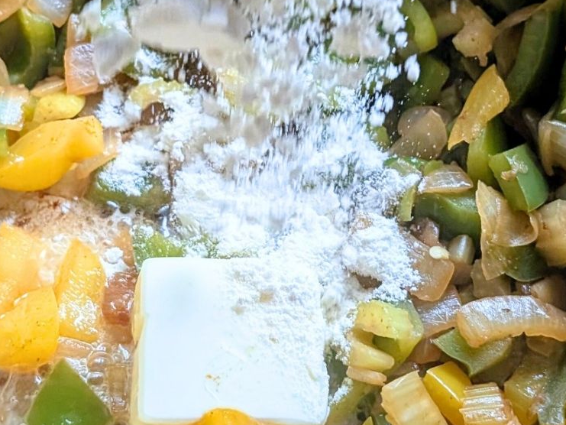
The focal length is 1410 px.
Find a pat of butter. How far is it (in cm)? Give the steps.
Position in the image: (227, 345)
Endpoints: (135, 341), (322, 348)
Size in pixels = √((322 - 135)² + (348 - 341)²) = 187 px
True size ≈ 3.5 cm
Depth = focal length · true size / size in pixels = 1410 · 3.5 / 187 = 26.4 cm
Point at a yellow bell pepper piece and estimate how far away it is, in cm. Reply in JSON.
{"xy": [45, 154], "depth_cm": 27.8}
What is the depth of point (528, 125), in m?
0.28
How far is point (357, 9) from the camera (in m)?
0.25
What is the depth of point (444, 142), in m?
0.29
